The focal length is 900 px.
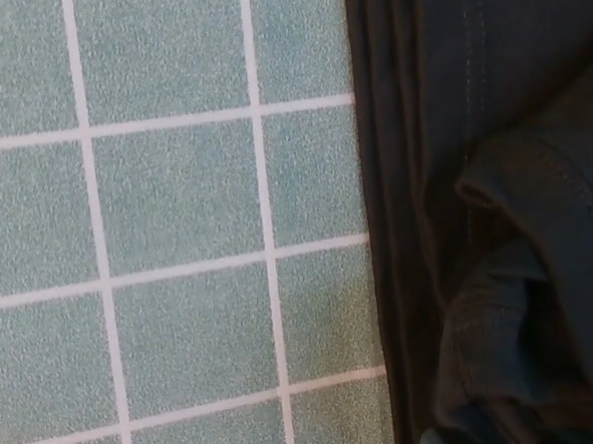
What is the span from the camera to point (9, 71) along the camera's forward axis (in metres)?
0.22

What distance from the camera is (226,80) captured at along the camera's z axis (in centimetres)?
24.3

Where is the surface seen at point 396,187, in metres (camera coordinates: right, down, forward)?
(0.028, -0.009, 0.264)

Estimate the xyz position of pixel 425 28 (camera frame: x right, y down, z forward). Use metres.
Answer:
(0.035, -0.053, 0.262)

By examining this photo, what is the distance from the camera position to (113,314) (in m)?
0.23

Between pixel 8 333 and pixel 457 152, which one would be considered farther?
pixel 457 152

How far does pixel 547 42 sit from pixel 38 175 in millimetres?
154

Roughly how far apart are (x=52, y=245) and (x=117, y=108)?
39 mm

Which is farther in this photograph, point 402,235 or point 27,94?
point 402,235

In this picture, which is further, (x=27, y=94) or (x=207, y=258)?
(x=207, y=258)

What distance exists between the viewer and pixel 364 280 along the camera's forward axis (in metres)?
0.27

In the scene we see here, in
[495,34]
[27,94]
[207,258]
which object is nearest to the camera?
[27,94]

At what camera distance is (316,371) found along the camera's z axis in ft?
0.86

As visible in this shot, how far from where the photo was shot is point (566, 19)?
0.28 m

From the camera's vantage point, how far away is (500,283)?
23.1cm

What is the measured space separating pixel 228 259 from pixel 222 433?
0.05m

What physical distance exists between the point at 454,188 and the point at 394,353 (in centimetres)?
5.1

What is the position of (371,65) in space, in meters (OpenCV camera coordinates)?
(0.020, -0.043, 0.259)

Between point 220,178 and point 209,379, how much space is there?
55 millimetres

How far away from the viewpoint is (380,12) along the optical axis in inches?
10.15

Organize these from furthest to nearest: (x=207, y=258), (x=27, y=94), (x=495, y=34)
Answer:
(x=495, y=34) → (x=207, y=258) → (x=27, y=94)

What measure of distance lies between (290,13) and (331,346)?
9.4 centimetres

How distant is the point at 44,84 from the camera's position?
22.1 centimetres
